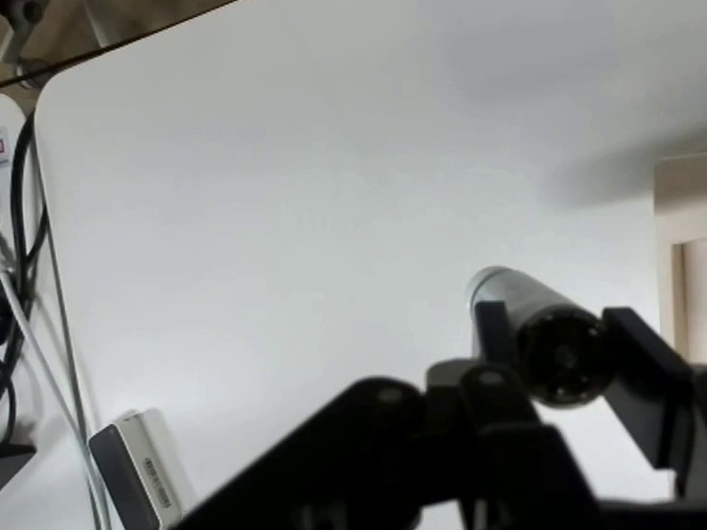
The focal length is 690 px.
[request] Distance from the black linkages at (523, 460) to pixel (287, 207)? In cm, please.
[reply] 34.0
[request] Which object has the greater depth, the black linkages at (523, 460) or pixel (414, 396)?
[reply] pixel (414, 396)
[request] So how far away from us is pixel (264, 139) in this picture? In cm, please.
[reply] 42.7
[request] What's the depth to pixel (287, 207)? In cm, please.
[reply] 42.2
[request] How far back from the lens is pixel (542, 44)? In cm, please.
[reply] 33.1
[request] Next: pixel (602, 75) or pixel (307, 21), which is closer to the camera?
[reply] pixel (602, 75)
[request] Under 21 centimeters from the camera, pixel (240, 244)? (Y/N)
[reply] N
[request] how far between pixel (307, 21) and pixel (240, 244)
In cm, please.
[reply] 14.0
